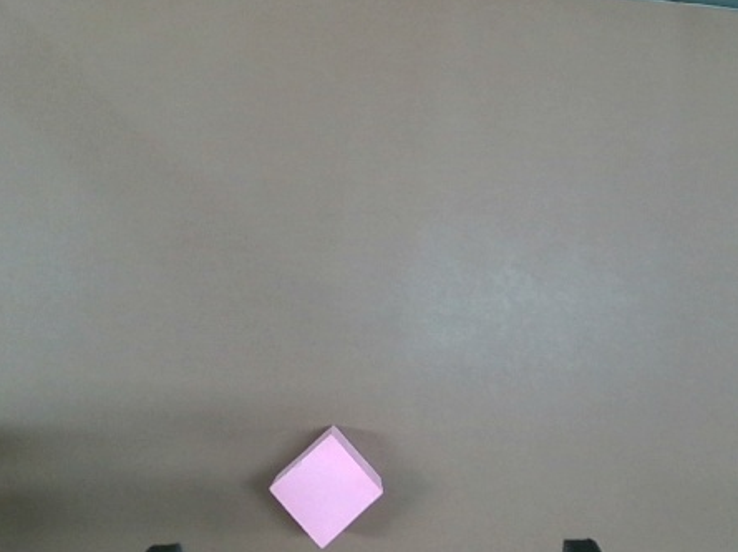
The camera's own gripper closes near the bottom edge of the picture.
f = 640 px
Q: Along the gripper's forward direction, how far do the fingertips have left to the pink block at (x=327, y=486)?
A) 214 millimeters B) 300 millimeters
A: B
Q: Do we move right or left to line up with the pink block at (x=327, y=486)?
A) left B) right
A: A
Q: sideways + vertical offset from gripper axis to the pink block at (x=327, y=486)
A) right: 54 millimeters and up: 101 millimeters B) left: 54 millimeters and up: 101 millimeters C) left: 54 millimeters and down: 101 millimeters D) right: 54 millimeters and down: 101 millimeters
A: C
